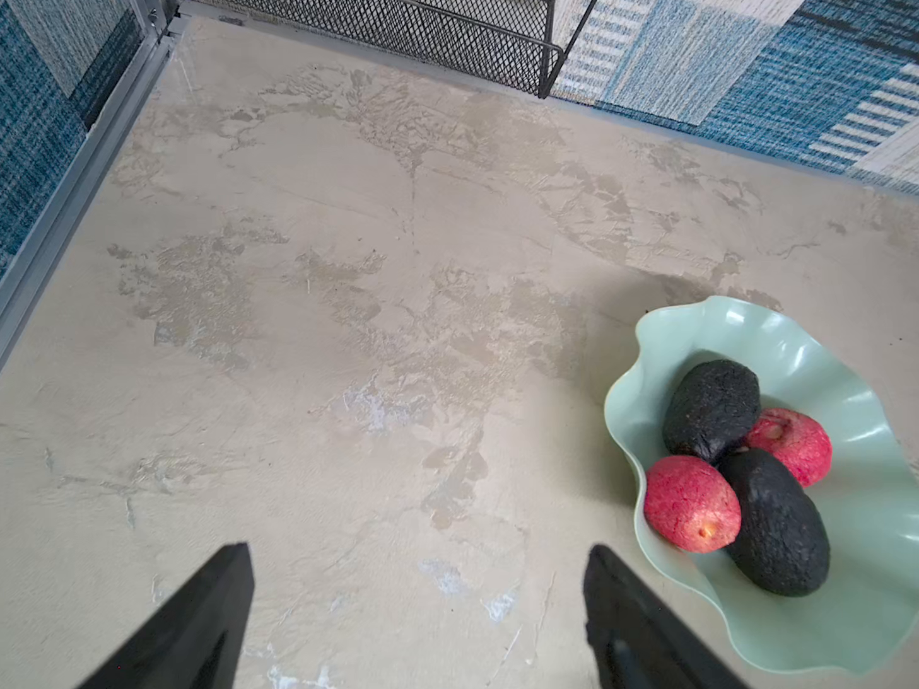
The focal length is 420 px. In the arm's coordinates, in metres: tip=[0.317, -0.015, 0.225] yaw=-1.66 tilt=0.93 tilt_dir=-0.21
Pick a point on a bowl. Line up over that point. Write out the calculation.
Bowl: at (882, 553)
Spot straight below the gripper: (362, 558)
Offset right in the picture ≈ 0.351 m
Offset up in the picture ≈ 0.000 m
Picture right, in the arm's axes = (cos(yaw), sin(yaw)) = (cos(-1.66), sin(-1.66)) = (-0.089, -0.996)
Picture up, in the arm's axes = (-sin(yaw), cos(yaw)) = (0.996, -0.089)
Move = offset right × picture right + offset up × picture up = 0.351 × (-0.089, -0.996) + 0.000 × (0.996, -0.089) = (-0.031, -0.350) m
New position = tip + move = (0.317, -0.015) + (-0.031, -0.350) = (0.286, -0.365) m
Distance to move = √((-0.031)² + (-0.350)²) = 0.351 m
Already lined up (within 0.02 m)? 0.351 ≥ 0.02, so no
